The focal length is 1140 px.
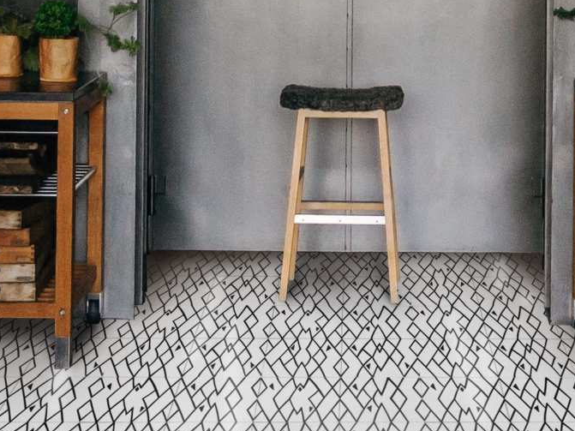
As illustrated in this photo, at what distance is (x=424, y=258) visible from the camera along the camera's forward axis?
5.16 m

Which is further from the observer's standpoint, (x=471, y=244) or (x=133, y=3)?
(x=471, y=244)

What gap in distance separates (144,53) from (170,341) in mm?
1077

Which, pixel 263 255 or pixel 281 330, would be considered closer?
pixel 281 330

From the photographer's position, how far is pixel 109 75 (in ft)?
13.7

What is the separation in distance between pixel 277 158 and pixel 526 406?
194 cm

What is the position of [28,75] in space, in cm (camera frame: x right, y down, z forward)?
(-90, -49, 401)

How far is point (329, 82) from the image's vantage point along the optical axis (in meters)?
4.95

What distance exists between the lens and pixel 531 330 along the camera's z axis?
4.15m

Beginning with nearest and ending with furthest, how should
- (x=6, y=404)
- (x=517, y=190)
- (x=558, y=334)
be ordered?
(x=6, y=404)
(x=558, y=334)
(x=517, y=190)

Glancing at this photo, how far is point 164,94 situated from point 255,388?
5.82ft

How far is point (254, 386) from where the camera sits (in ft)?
12.0

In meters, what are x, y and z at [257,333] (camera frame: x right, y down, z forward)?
(-0.11, 0.43, 4.17)

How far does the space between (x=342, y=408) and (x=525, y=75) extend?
2068mm

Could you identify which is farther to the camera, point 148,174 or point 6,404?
point 148,174

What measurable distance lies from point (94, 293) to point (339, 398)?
3.63 ft

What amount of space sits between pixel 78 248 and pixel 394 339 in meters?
1.22

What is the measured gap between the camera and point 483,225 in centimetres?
504

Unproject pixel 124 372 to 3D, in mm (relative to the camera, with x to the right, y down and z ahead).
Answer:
(-530, 511, 3754)

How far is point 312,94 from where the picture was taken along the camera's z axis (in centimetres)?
426

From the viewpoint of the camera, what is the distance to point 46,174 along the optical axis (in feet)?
12.4

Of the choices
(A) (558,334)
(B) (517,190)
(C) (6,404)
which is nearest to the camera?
(C) (6,404)

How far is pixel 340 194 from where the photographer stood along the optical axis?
16.6 ft
